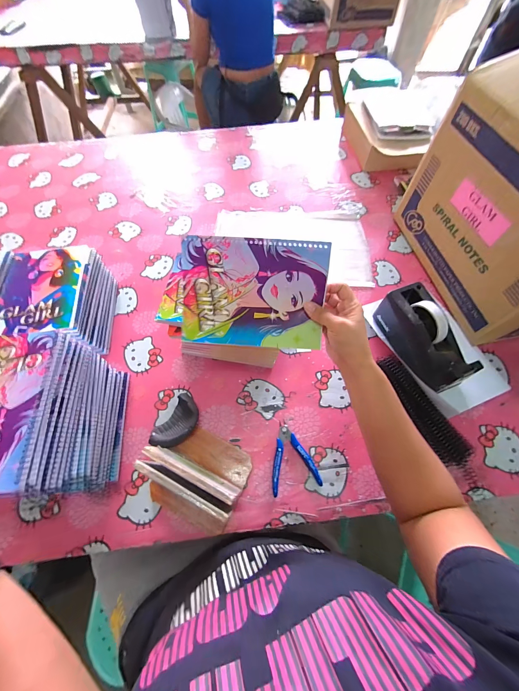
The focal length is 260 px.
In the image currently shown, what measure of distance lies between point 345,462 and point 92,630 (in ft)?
2.176

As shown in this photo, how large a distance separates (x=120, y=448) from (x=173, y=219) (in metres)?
0.606

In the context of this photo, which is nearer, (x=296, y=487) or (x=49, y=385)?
(x=49, y=385)

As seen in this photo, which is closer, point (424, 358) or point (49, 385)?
point (49, 385)

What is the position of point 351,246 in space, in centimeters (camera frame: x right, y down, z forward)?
(24.1, -26.0, 69.3)

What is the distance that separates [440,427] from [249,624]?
42.2cm

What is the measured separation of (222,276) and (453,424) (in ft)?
1.622

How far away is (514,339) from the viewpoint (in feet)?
1.816

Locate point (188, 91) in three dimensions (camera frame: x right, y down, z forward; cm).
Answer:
(-53.7, -192.4, 200.0)

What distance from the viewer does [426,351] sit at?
482mm

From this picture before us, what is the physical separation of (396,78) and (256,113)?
3.511 ft

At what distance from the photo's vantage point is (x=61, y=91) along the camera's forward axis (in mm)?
1630

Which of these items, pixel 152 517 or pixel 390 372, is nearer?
pixel 152 517

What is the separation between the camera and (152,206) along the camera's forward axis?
0.777 meters

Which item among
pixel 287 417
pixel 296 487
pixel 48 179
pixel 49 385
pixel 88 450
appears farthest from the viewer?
pixel 48 179

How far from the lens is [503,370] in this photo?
533mm

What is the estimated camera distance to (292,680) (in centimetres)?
17.5

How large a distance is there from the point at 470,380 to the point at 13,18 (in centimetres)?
291.7

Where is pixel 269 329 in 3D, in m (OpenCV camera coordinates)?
(0.014, -0.023, 0.376)

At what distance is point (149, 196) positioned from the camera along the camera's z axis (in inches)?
31.47

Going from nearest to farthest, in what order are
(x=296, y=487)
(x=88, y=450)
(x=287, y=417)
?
1. (x=88, y=450)
2. (x=296, y=487)
3. (x=287, y=417)

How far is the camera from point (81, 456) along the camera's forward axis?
1.285 feet

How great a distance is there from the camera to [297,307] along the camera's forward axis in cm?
37.1
